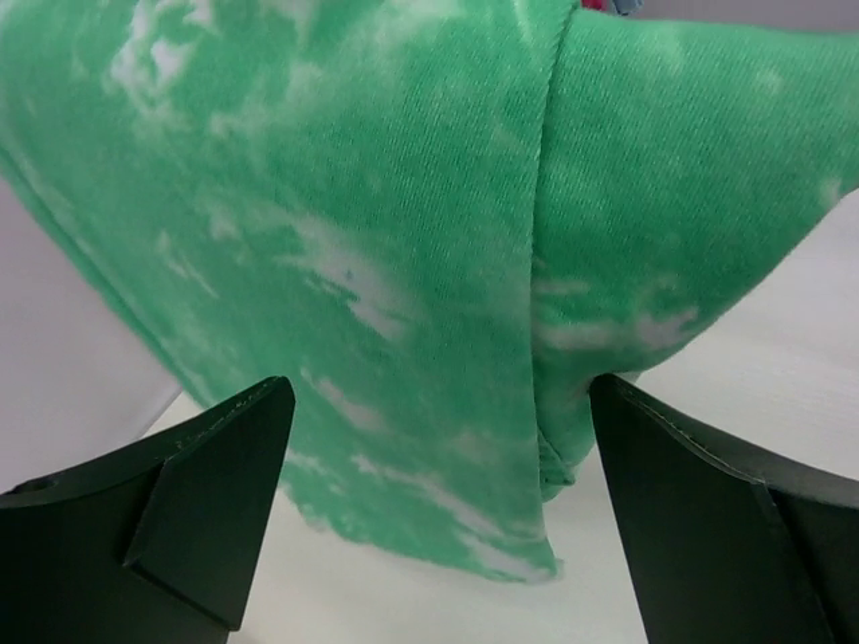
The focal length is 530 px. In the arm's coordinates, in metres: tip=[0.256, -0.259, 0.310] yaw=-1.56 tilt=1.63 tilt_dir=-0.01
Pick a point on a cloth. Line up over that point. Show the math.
Cloth: at (443, 211)
Where the gripper would land: (439, 390)
Gap right in the image ≈ 0.020 m
Gap up in the image ≈ 0.002 m
Image right, in the arm's axes = (cos(yaw), sin(yaw)) = (cos(-1.56), sin(-1.56)) = (0.011, -1.000)
Image up, in the arm's axes = (-sin(yaw), cos(yaw)) = (1.000, 0.011)
Move = gap right · image right + gap up · image up = 0.020 · (0.011, -1.000) + 0.002 · (1.000, 0.011) = (0.002, -0.020) m
Target = tip + move = (0.256, -0.259) + (0.002, -0.020) = (0.258, -0.279) m
Length of the move = √(0.002² + (-0.020)²) = 0.02010 m
Already lined up (within 0.02 m)? 0.02010 ≥ 0.02, so no
